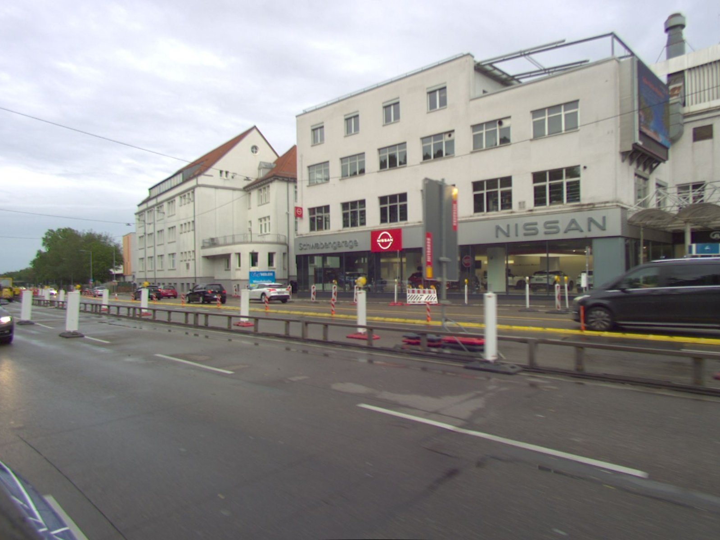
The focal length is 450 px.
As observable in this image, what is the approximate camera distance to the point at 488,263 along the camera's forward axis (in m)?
44.4

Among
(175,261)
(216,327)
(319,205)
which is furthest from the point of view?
(175,261)

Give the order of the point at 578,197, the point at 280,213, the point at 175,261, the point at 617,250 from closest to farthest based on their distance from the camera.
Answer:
the point at 617,250 < the point at 578,197 < the point at 280,213 < the point at 175,261

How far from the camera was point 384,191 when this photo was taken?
35818 millimetres

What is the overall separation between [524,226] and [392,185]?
11.3 m

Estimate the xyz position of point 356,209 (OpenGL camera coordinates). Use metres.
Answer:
(-0.30, 5.07, -38.78)

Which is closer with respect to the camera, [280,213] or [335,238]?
[335,238]

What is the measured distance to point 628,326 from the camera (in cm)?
1149

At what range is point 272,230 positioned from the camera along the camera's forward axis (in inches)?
2131

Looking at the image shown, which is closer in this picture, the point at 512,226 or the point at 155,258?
the point at 512,226

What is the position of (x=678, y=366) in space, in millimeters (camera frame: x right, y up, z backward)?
(7853, -2311, -10741)

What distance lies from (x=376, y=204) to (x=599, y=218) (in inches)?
663

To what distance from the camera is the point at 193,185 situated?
5992 cm

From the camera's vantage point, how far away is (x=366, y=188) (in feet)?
122

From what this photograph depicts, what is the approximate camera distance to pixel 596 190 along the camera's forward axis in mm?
25396

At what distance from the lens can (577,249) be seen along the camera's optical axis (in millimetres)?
26063

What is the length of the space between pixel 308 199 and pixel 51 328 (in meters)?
27.7

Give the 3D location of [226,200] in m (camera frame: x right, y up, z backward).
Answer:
(-17.27, 8.77, -58.96)

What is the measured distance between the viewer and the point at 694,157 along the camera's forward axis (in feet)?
101

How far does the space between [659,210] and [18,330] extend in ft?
111

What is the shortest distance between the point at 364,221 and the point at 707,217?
23.9m

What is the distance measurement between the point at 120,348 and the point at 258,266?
40117 mm

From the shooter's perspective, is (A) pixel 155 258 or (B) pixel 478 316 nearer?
(B) pixel 478 316
